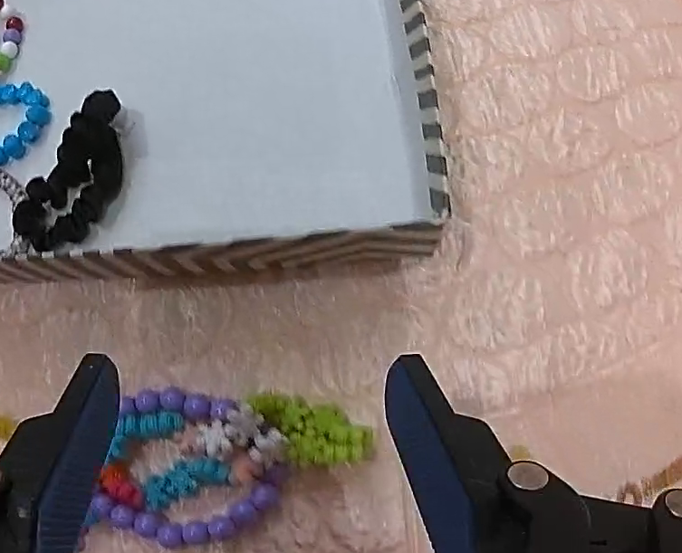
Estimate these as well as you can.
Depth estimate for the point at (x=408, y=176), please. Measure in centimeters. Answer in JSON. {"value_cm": 20.3}
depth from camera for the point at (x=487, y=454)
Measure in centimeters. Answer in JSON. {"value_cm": 8.9}
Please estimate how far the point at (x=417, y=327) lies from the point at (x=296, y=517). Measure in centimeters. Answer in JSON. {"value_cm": 7.6}
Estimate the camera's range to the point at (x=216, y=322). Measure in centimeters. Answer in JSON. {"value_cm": 19.5}
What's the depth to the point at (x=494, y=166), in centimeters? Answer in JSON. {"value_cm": 20.7}
